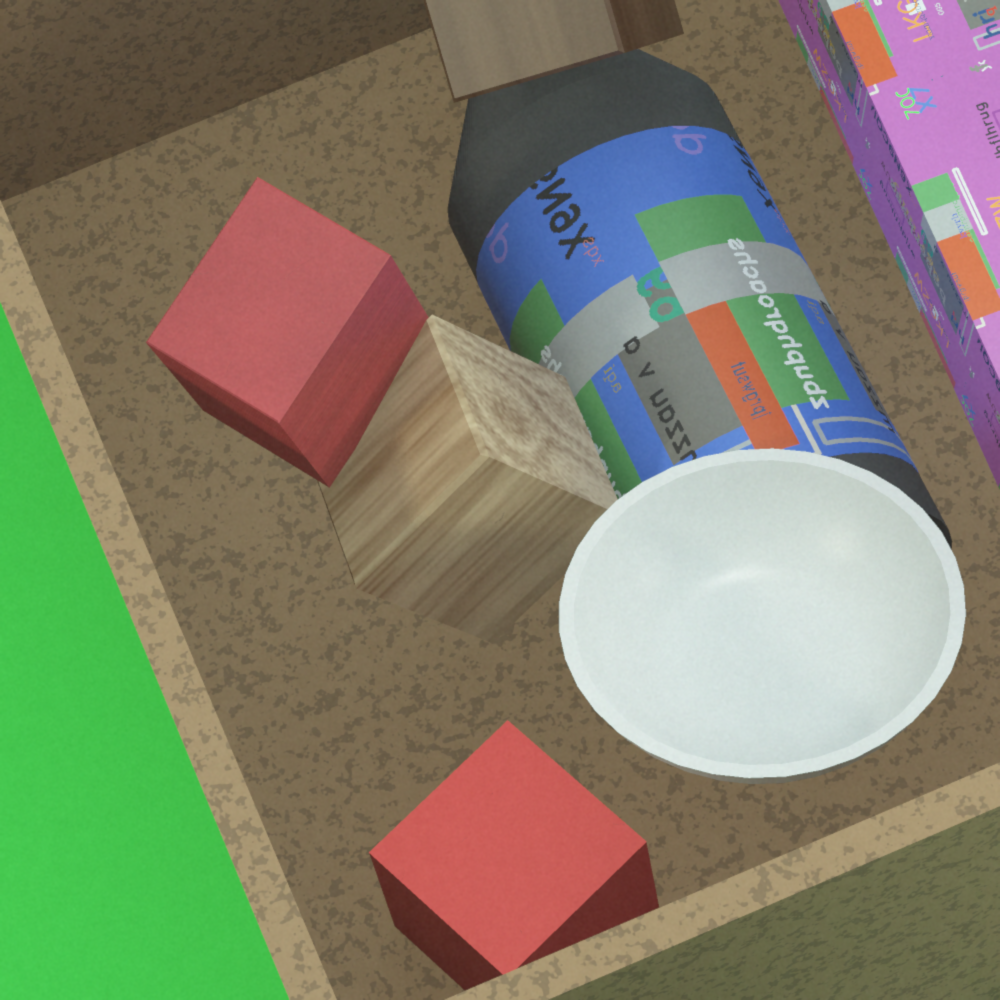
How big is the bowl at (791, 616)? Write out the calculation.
Real size ≈ 8.1 cm
Opposite edges: (559, 616), (964, 616)
Apparent size = 964 - 559 = 405 px
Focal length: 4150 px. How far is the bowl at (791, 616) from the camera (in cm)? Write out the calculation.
Depth = focal length · real size / apparent size = 4150 · 8.1 / 405 = 83.0 cm
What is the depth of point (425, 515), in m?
0.859
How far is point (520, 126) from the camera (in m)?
0.923
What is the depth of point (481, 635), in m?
0.892
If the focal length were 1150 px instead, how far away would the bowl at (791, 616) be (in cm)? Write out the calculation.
Depth = focal length · real size / apparent size = 1150 · 8.1 / 405 = 23.0 cm
